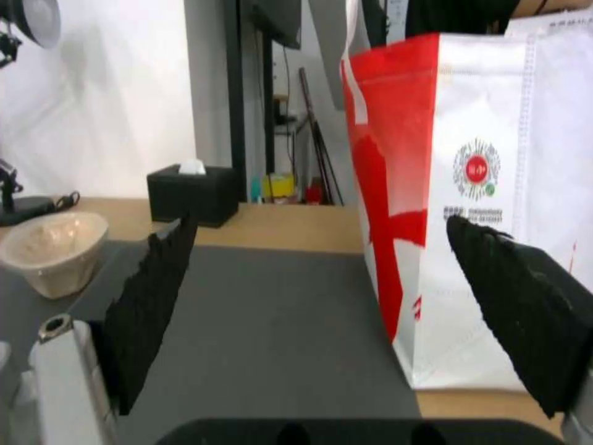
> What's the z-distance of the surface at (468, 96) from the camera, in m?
0.291 m
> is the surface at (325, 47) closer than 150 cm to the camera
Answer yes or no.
no
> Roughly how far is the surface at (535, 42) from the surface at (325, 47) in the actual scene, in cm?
195.6 cm
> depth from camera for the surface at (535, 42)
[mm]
279 mm
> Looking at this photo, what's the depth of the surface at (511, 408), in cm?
33.5 cm
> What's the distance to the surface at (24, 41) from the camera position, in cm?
90.7 cm
